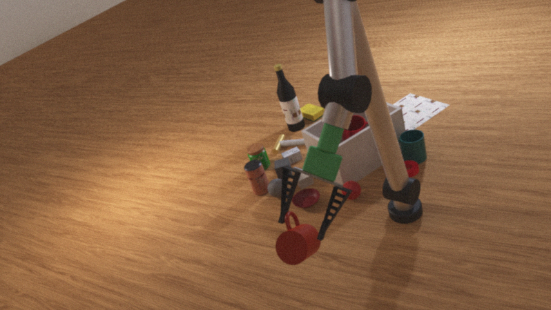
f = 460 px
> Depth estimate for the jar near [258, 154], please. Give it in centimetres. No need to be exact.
177
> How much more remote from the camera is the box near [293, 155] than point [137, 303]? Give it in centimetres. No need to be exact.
36
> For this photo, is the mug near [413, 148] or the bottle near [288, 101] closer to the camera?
mug
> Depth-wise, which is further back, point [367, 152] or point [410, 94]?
point [410, 94]
